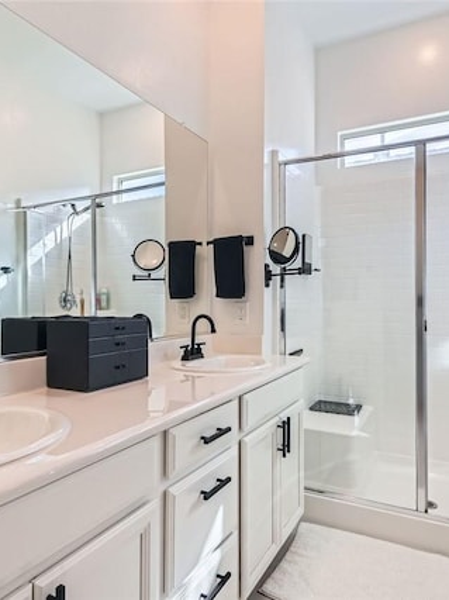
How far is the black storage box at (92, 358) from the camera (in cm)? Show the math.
Endpoints: (46, 354), (148, 354)
True span ~ 31.2 cm
Span in the image = 148 - 46 = 102 px
Focal length ~ 440 px
Depth = focal length * true span / span in the image = 440 * 31.2 / 102 = 134.6 cm
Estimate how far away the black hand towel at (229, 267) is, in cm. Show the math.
Endpoints: (227, 236), (231, 299)
True span ~ 33.1 cm
Span in the image = sqrt((231 - 227)**2 + (299 - 236)**2) = 63 px
Depth = focal length * true span / span in the image = 440 * 33.1 / 63 = 231.2 cm
